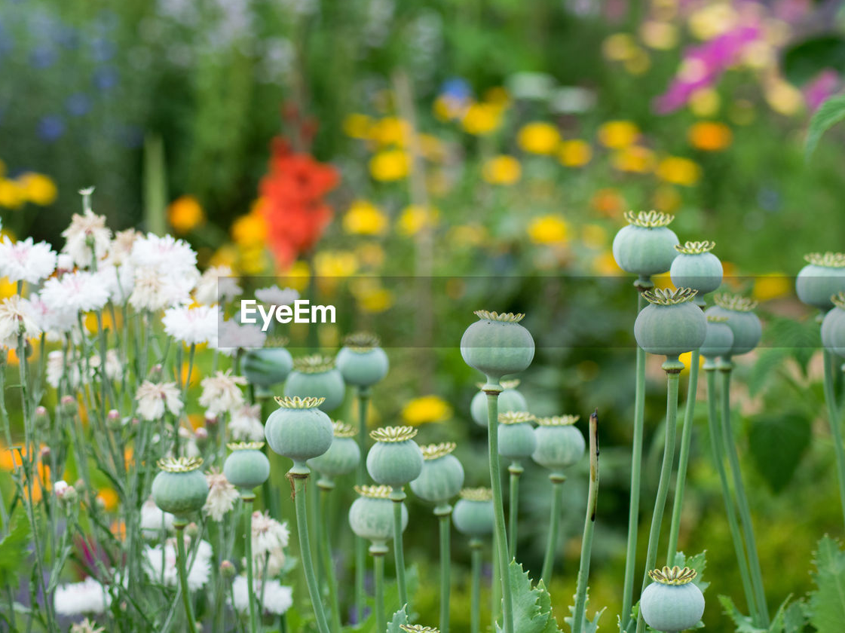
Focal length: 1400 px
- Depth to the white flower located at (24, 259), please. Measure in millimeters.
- It's roughly 858 millimeters from the lens.
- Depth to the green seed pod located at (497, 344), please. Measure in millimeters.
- It's roughly 706 millimeters from the lens.
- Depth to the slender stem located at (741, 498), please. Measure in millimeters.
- It's roughly 886 millimeters from the lens.
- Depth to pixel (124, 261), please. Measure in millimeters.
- It's roughly 896 millimeters from the lens.
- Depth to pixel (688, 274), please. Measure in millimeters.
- It's roughly 756 millimeters from the lens.
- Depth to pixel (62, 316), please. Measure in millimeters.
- It's roughly 865 millimeters from the lens.
